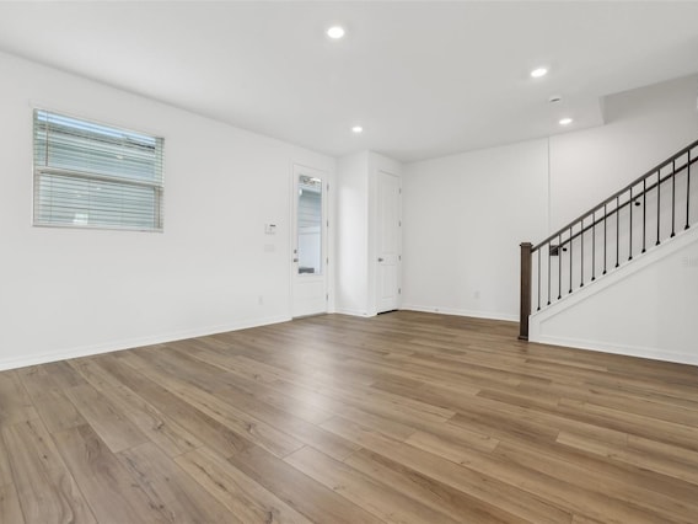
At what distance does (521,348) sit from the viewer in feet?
12.8

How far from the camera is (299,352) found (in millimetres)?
3627

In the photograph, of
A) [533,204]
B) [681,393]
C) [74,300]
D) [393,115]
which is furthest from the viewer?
[533,204]

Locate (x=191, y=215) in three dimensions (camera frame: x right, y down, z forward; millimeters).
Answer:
(-1963, -571, 4199)

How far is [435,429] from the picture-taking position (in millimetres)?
2036

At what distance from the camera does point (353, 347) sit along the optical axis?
3.85 m

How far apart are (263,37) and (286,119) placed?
5.69 ft

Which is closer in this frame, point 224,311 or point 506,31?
point 506,31

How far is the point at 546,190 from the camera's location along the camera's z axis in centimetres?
532

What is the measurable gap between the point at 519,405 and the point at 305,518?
1.71 m

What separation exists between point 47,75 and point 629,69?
547cm

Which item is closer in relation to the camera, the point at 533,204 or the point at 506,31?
the point at 506,31

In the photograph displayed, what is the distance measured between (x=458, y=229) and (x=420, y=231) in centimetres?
72

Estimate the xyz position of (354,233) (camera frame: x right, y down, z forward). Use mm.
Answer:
(82, -501, 6019)

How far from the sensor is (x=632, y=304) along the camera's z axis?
3711 millimetres

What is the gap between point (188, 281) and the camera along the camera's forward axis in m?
4.19

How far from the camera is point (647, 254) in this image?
360 centimetres

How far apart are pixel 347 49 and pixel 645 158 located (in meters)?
4.16

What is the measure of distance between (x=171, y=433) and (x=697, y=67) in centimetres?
529

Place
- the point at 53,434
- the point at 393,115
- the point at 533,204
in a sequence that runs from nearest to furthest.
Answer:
the point at 53,434
the point at 393,115
the point at 533,204

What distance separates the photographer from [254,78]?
339cm

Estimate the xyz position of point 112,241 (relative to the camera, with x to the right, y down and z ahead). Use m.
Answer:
(-2.50, -0.21, 3.54)
